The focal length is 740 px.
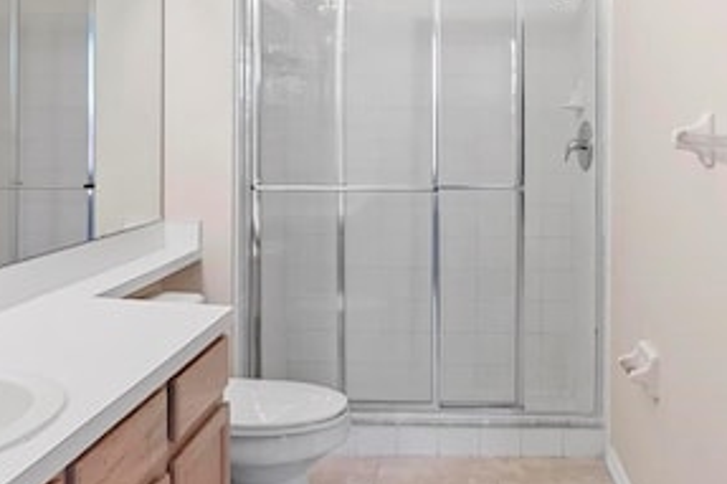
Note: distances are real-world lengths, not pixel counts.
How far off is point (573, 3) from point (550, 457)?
175 cm

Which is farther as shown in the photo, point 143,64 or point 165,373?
point 143,64

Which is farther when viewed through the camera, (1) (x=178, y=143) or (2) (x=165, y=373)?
(1) (x=178, y=143)

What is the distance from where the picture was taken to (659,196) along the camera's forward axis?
195 centimetres

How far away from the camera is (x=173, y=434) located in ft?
5.04

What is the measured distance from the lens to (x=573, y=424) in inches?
114

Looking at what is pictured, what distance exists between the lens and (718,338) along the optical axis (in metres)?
1.53

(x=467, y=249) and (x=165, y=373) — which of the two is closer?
(x=165, y=373)

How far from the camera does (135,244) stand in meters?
2.48

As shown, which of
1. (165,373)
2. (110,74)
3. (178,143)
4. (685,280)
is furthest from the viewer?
(178,143)

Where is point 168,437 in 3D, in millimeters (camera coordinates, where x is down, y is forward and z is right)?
(362, 1516, -363)

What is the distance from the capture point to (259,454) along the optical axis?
2144 millimetres

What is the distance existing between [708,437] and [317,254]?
177cm

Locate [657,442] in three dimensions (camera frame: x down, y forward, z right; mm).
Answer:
(543, 2069, 817)

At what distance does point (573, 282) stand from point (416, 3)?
129 cm

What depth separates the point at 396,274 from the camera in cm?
311

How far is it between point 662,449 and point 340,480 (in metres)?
1.17

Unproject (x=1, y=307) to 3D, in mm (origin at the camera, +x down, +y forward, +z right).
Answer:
(138, 1819, -821)

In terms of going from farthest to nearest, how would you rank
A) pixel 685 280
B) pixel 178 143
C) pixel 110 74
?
1. pixel 178 143
2. pixel 110 74
3. pixel 685 280

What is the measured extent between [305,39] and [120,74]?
0.88 meters

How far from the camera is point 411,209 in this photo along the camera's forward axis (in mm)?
3054

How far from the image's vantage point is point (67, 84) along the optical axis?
2008 millimetres

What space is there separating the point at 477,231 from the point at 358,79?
2.59ft
